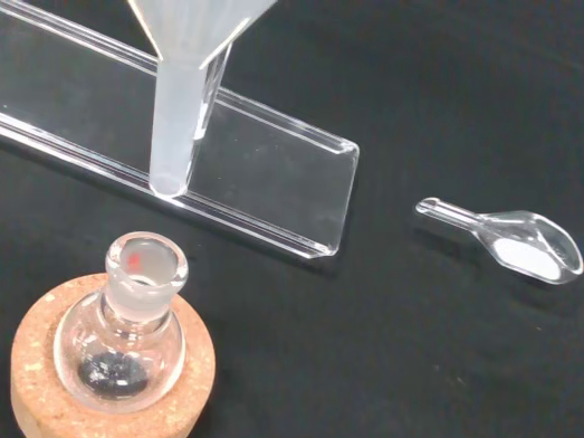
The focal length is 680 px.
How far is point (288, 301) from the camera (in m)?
0.343
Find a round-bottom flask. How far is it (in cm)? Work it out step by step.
Pixel: (120, 341)
Edge pixels: (60, 320), (178, 324)
Apparent span = sqrt((178 - 60)**2 + (324 - 320)**2) = 118 px
Physical span ~ 4.4 cm
Depth = focal length * physical span / apparent span = 680 * 4.4 / 118 = 25.4 cm
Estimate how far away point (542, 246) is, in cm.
40.9
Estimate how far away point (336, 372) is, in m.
0.327
